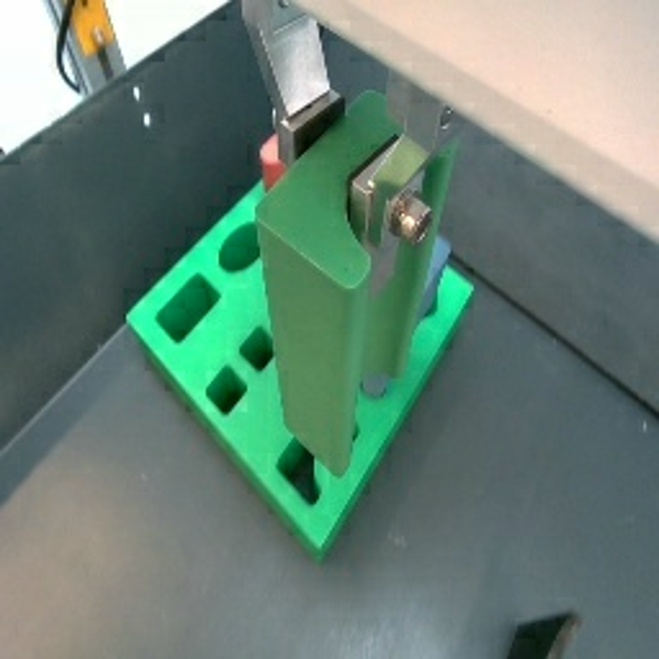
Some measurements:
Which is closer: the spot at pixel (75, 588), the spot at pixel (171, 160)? The nearer to the camera, of the spot at pixel (75, 588) and the spot at pixel (171, 160), is the spot at pixel (75, 588).
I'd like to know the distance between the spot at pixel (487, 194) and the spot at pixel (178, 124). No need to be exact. The estimated distance from the spot at pixel (178, 124) to the spot at pixel (487, 194) is 33 cm.
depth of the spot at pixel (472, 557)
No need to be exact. Judging by eye, the spot at pixel (472, 557) is 33 cm from the camera.
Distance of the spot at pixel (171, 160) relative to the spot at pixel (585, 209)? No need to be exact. The straight-line distance between the spot at pixel (585, 209) and the spot at pixel (171, 160) is 41 cm.
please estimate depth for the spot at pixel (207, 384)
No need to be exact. The depth of the spot at pixel (207, 384) is 33 cm.
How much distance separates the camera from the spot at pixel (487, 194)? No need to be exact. The picture puts the spot at pixel (487, 194) at a depth of 43 cm.
